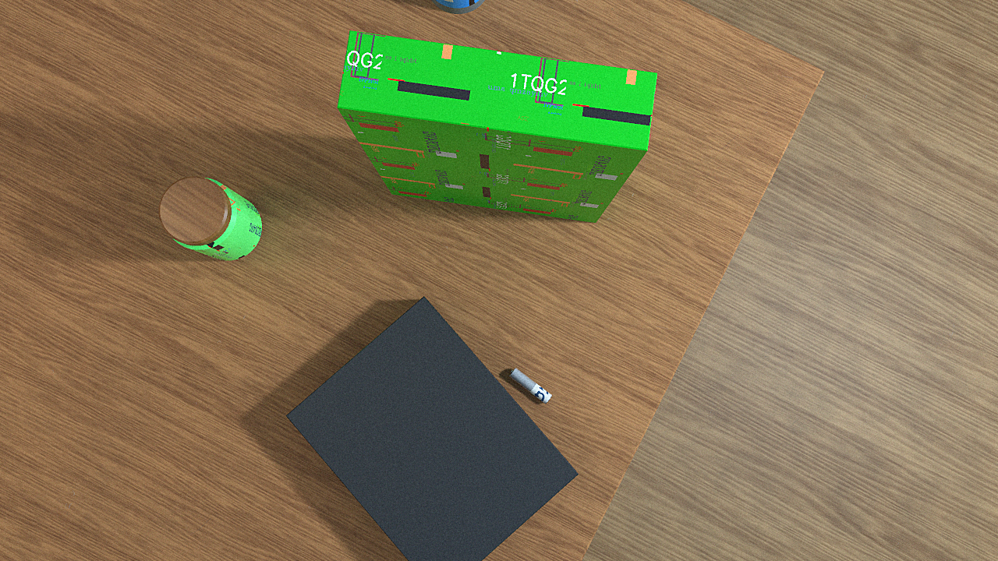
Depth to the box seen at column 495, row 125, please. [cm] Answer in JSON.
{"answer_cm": 56.6}

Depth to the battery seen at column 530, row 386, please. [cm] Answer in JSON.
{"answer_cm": 83.6}

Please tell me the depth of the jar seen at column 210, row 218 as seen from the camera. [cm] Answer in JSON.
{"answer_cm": 75.2}

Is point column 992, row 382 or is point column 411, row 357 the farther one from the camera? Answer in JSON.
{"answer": "point column 992, row 382"}

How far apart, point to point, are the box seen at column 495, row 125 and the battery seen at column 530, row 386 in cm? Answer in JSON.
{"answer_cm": 33.9}

